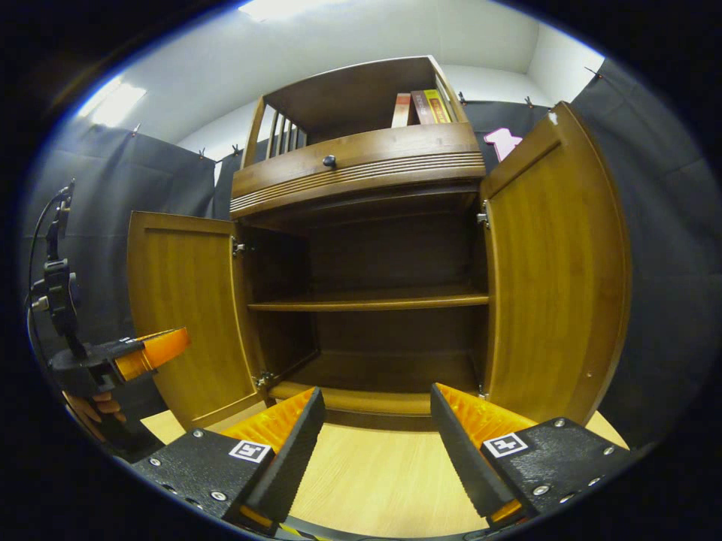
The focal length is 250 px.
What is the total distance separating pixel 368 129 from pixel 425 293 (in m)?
0.841

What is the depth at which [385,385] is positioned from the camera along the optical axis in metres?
0.603

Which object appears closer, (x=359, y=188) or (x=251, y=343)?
(x=359, y=188)

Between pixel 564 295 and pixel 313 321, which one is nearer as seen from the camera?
pixel 564 295

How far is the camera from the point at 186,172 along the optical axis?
3.706ft

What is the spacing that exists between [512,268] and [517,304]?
58 mm

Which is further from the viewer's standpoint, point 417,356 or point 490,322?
point 417,356

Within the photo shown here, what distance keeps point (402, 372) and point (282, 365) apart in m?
0.387

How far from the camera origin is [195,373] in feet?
1.276

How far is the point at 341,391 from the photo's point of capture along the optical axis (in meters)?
0.588

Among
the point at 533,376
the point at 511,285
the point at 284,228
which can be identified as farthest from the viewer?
the point at 284,228

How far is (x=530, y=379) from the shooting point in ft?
0.705

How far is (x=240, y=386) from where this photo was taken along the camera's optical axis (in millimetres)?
503

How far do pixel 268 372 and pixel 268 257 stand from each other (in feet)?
1.281

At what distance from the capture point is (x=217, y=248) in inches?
19.87

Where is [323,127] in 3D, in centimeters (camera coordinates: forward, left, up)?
(91.6, 17.9, 74.5)

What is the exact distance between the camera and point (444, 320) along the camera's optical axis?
31.69 inches

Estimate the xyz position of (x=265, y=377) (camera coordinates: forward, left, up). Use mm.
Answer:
(599, 279, -350)

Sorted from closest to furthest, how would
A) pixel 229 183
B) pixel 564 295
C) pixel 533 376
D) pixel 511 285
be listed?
pixel 564 295 → pixel 533 376 → pixel 511 285 → pixel 229 183

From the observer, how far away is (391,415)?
469 millimetres

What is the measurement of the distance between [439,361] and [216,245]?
0.768 metres

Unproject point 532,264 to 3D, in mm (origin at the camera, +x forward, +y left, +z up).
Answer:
(230, -200, 10)
